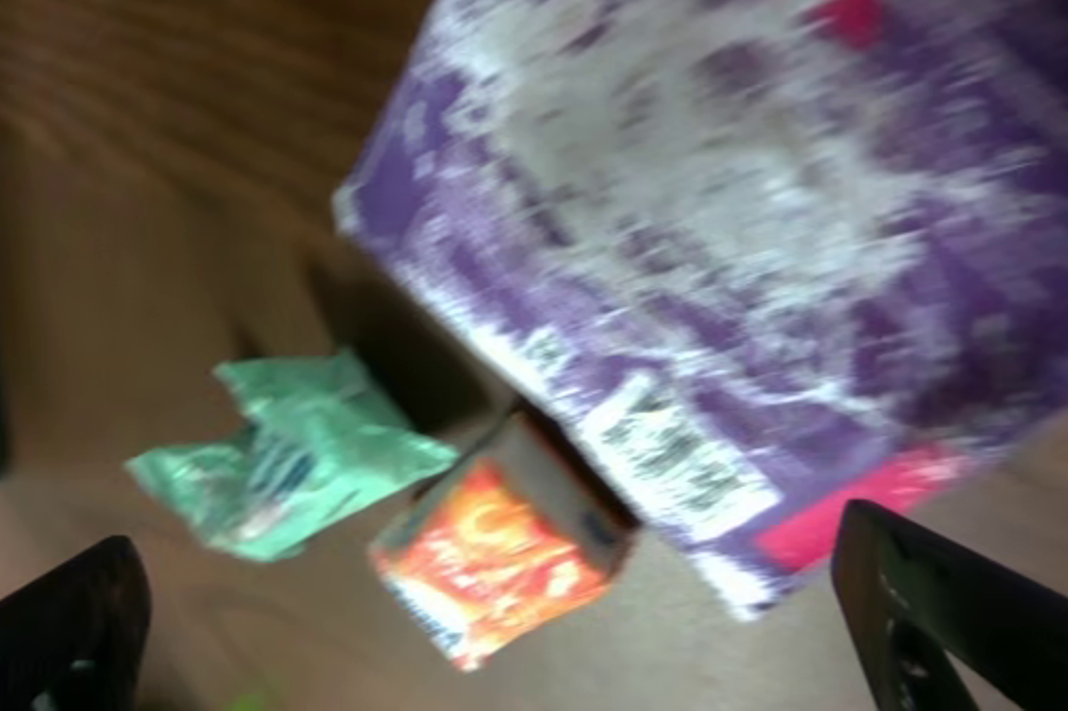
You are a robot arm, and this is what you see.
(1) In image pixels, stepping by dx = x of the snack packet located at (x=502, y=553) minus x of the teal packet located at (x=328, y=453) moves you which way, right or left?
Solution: Right
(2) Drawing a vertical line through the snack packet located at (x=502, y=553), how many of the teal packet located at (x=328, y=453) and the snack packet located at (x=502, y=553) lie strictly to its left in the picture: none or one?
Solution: One
